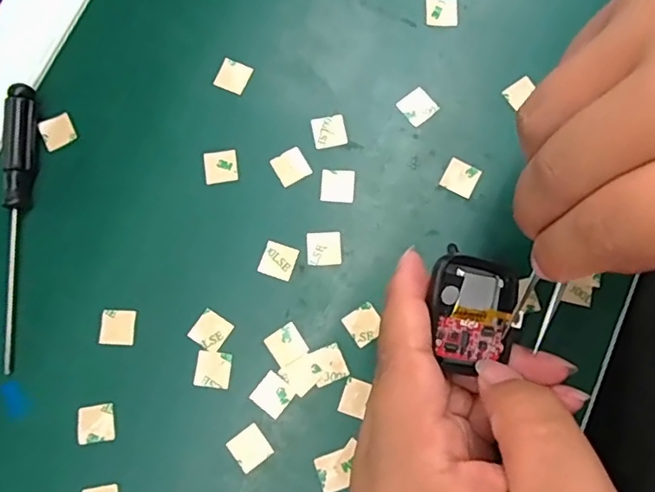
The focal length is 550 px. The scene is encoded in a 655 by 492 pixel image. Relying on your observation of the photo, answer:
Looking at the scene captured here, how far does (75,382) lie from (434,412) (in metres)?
0.164

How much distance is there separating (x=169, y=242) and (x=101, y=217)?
0.035m

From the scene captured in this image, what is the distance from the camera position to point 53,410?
246 mm

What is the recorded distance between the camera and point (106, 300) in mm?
255

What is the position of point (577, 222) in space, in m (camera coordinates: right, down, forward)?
(0.072, -0.007, 0.161)

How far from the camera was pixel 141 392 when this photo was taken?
24.7 centimetres

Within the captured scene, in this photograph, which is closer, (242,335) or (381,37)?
(242,335)

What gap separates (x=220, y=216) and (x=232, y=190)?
14 mm

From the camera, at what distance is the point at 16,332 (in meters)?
0.253

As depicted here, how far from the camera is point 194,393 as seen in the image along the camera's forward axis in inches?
9.64

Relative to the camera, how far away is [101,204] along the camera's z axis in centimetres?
26.3

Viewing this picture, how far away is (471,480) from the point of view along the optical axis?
166 mm

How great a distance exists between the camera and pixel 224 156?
26.7 cm

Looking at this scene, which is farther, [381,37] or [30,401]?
[381,37]

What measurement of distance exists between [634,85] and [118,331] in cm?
22.0

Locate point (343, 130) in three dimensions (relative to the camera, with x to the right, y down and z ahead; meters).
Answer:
(0.008, -0.056, 0.268)

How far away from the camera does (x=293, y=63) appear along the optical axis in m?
0.277

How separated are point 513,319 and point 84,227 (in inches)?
7.69

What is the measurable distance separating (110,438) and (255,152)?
14.4 cm

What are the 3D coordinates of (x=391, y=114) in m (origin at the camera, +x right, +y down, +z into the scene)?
(0.031, -0.063, 0.268)
